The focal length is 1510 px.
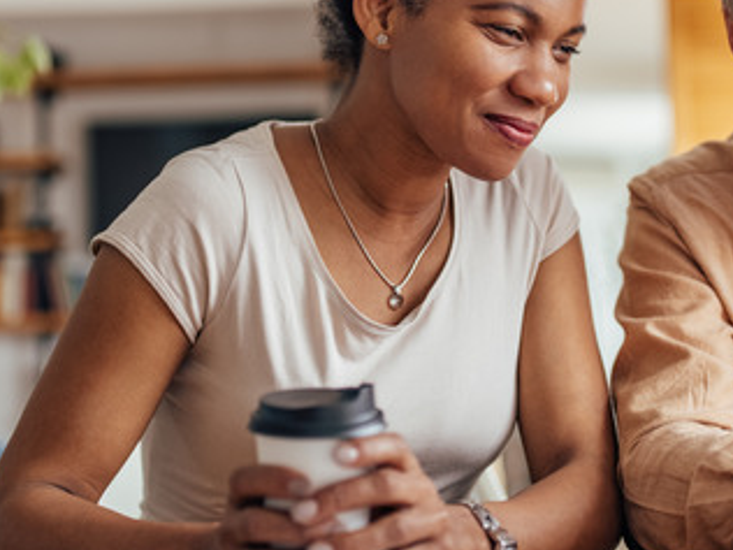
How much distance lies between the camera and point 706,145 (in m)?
1.73

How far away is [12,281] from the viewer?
749 cm

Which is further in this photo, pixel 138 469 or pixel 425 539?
pixel 138 469

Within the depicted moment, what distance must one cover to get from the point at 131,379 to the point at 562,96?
0.52 metres

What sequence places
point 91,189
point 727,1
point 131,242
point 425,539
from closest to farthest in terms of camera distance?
point 425,539, point 131,242, point 727,1, point 91,189

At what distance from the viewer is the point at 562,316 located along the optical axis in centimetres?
156

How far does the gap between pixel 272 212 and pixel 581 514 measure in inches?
17.1

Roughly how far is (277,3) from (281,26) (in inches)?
7.9

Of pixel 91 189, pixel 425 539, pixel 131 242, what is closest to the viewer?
pixel 425 539

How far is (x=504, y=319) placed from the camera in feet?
5.09

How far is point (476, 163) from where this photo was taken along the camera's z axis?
1.51 metres

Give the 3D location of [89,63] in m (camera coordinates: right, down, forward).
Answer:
(-1.41, -1.08, 7.71)

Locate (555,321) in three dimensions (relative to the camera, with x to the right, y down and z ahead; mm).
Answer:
(196, 48, 1560)

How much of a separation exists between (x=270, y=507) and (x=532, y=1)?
0.64 meters

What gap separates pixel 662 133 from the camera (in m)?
7.83

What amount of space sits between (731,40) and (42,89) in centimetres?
633

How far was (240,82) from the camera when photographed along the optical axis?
298 inches

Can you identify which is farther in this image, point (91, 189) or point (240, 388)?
point (91, 189)

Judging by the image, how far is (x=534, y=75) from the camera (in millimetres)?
1486

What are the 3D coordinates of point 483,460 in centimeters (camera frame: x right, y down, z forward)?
(12, 19, 157)

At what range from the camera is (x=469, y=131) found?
149cm

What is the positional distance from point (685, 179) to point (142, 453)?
2.20ft
